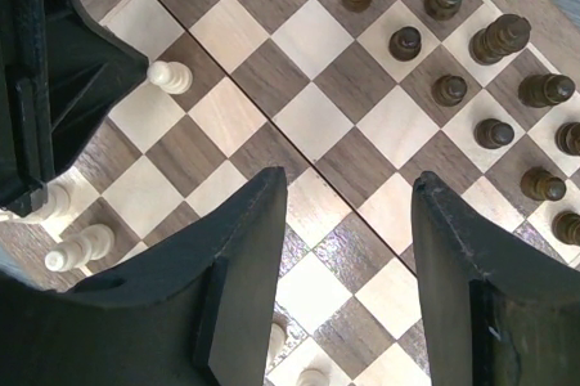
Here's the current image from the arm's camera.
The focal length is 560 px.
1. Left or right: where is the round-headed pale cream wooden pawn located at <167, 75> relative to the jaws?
Left.
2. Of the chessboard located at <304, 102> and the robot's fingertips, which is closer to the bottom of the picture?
The robot's fingertips.
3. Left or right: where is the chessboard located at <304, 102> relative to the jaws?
Left.
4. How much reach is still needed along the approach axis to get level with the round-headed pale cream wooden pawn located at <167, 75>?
~3.8 in.
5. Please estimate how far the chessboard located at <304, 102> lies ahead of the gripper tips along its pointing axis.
~4.0 in.
